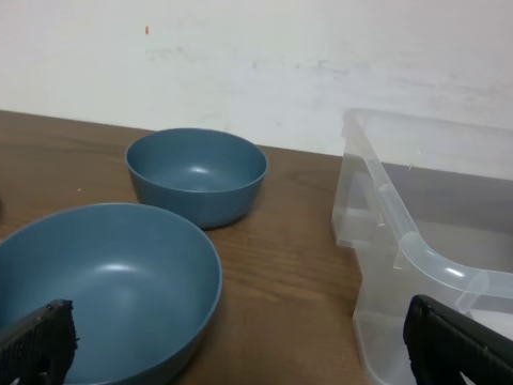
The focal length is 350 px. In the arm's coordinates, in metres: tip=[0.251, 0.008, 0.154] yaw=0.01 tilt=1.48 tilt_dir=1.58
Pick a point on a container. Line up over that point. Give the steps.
Container: pixel (452, 187)
Going straight down, the gripper lands: below the picture
Error right in the picture ~ 0.280 m
Error up in the picture ~ 0.301 m
Picture right, in the arm's axes = (cos(yaw), sin(yaw)) = (cos(0.01), sin(0.01)) = (1.000, 0.010)
Picture up, in the arm's axes = (-sin(yaw), cos(yaw)) = (-0.010, 1.000)
Move = error right * picture right + error up * picture up = 0.280 * (1.000, 0.010) + 0.301 * (-0.010, 1.000) = (0.277, 0.304) m
New position = tip + move = (0.251, 0.008) + (0.277, 0.304) = (0.528, 0.312) m
Length of the move = sqrt(0.277**2 + 0.304**2) = 0.411 m
Lined up already (within 0.02 m)? 0.411 >= 0.02, so no
